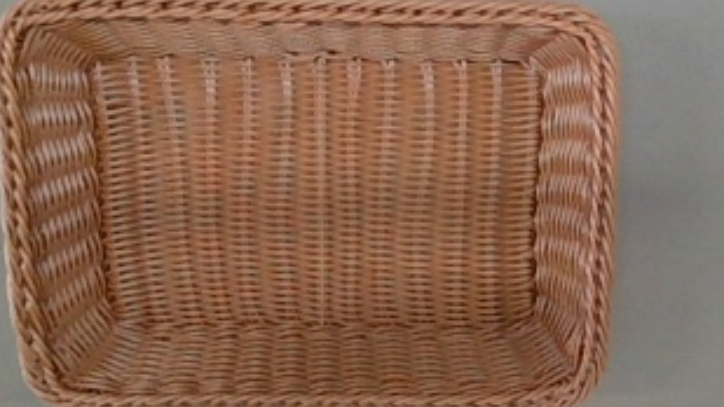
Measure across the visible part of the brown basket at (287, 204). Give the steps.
True size ~ 34.1 cm
Opposite edges: (2, 202), (611, 206)
Apparent size = sqrt((611 - 2)**2 + (206 - 202)**2) = 609 px
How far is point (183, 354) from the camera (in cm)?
56.2
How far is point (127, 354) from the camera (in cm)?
56.0
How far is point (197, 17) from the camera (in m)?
0.493
